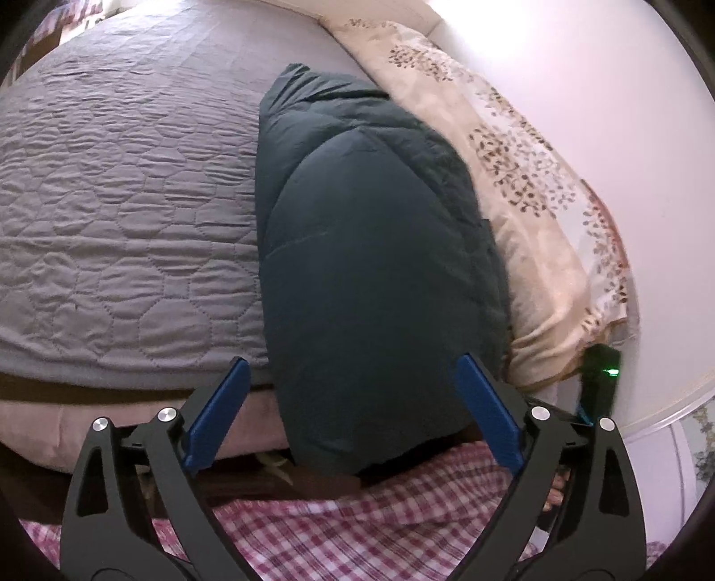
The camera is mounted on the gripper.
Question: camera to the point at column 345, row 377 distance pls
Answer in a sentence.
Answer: The depth is 5.2 inches.

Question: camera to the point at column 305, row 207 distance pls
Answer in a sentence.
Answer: The depth is 6.2 inches.

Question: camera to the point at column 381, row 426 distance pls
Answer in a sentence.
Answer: The depth is 5.2 inches.

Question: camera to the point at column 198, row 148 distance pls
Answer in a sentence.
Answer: The depth is 9.1 inches.

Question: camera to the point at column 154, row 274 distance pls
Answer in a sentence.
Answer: The depth is 6.3 inches.

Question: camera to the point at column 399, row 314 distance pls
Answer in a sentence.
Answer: The depth is 5.7 inches.

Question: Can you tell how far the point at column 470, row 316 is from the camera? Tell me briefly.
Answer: Close to 6.9 inches.

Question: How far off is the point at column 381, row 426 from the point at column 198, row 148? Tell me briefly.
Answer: approx 12.2 inches

